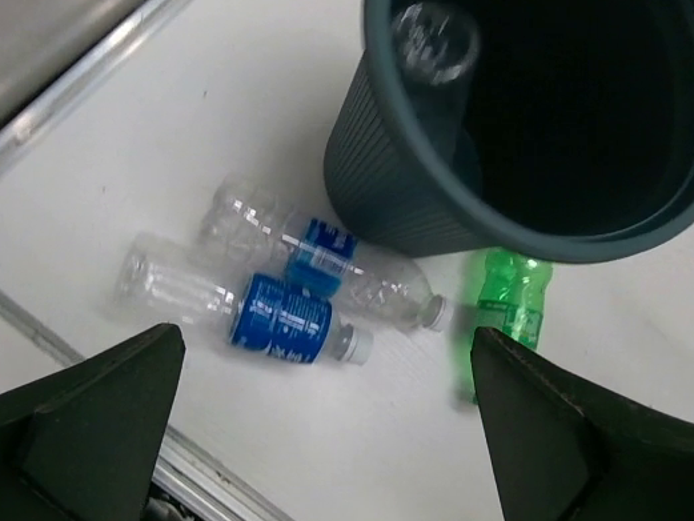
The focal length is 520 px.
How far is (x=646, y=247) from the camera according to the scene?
275mm

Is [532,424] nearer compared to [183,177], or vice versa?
[532,424]

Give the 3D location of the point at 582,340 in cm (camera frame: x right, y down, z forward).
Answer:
(24.4, 8.3, 53.9)

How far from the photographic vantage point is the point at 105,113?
44.5 centimetres

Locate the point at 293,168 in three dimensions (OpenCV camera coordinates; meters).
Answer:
(-0.049, -0.084, 0.481)

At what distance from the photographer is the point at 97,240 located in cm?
43.2

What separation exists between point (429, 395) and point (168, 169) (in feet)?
1.02

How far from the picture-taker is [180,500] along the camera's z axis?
424 mm

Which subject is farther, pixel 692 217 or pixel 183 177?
pixel 183 177

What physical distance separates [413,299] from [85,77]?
13.42 inches

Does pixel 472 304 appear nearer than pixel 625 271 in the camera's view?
Yes

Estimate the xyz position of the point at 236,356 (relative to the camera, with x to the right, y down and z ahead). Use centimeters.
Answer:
(-9.6, 8.3, 44.9)

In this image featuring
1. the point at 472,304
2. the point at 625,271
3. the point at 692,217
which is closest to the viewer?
the point at 692,217

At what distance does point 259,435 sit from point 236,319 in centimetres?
11.4

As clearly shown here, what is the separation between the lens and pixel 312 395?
461mm

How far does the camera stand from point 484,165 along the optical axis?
20.76 inches

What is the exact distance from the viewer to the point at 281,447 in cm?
44.9

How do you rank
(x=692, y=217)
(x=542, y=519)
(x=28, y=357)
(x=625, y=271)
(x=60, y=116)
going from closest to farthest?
(x=542, y=519) → (x=692, y=217) → (x=28, y=357) → (x=60, y=116) → (x=625, y=271)

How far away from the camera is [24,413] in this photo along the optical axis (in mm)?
83

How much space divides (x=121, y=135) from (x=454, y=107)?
0.915ft

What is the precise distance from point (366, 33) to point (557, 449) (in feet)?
0.71

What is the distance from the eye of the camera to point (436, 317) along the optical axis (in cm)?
45.3

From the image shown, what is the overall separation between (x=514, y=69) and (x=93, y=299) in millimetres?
391
